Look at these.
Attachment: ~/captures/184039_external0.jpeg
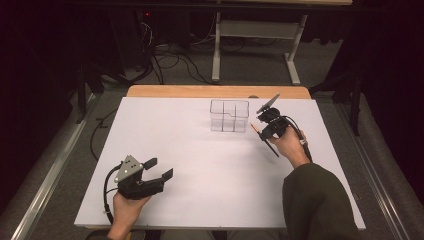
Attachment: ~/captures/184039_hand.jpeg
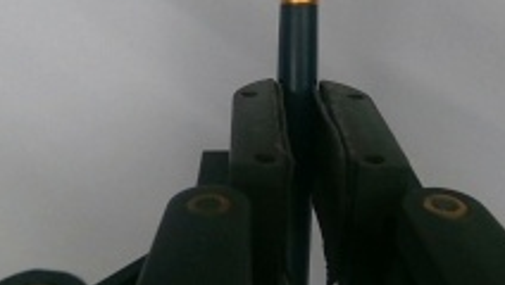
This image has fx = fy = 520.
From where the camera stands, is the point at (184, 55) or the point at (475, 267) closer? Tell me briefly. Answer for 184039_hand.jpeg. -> Should be the point at (475, 267).
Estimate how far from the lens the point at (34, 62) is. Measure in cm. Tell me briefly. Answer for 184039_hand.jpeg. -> Depth: 14.3 cm.
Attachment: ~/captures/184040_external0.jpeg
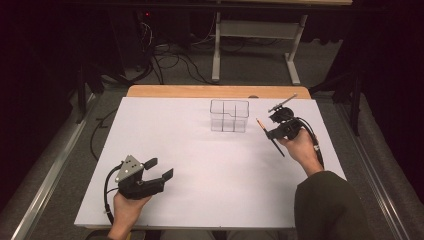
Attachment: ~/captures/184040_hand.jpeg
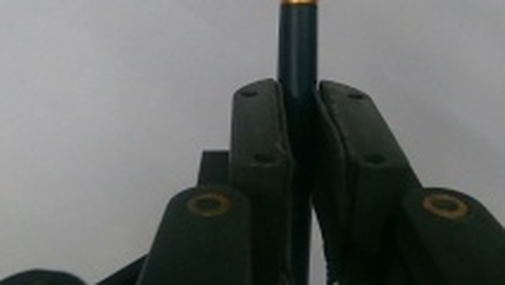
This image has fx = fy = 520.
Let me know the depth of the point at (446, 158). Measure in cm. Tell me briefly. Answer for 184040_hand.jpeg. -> It's roughly 17.2 cm from the lens.
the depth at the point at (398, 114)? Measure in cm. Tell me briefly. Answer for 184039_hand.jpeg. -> That's 14.4 cm.
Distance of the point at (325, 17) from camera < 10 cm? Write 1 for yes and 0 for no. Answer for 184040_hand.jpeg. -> 0
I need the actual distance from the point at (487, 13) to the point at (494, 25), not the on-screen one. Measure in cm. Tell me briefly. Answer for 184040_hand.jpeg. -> Best guess: 0.5 cm.
